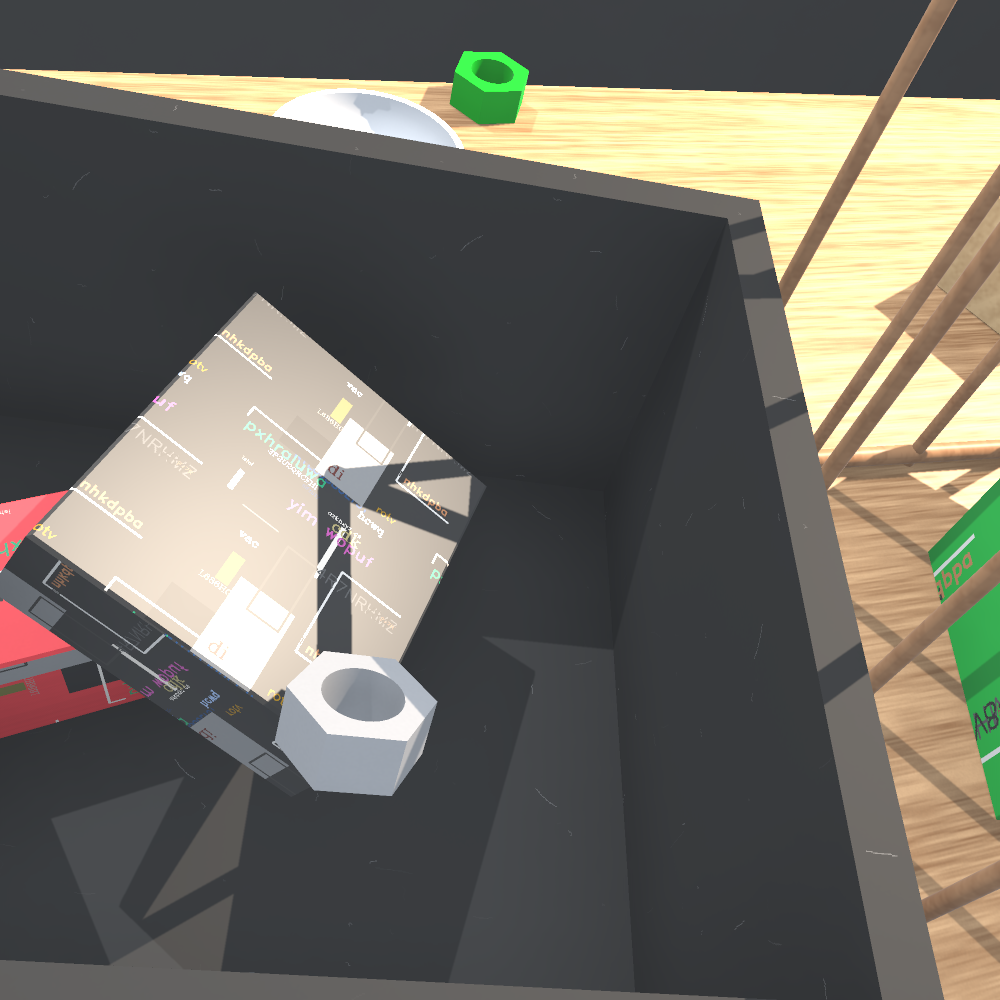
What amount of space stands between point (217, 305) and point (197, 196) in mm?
36

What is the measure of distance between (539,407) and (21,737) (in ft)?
0.564

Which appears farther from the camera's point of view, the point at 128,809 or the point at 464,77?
the point at 464,77

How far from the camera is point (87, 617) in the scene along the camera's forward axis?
0.652 ft

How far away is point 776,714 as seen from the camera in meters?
0.189

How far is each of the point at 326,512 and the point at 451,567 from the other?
0.289 ft

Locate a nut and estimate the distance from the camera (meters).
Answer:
(349, 742), 0.180 meters

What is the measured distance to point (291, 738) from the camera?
0.618ft

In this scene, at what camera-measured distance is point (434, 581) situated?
0.242 metres

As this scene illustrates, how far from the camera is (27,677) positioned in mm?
238

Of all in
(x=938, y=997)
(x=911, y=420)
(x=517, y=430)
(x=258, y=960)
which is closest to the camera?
(x=938, y=997)

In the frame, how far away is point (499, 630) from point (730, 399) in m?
0.109

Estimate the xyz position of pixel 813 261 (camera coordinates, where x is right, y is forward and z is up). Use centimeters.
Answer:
(14.2, 45.0, 10.8)

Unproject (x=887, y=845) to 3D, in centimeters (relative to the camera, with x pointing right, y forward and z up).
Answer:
(6.2, 15.9, -5.5)

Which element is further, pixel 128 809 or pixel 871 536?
pixel 871 536

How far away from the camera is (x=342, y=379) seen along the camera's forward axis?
25.3 centimetres

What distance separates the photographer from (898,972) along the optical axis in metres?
0.147

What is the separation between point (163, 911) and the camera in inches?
9.45
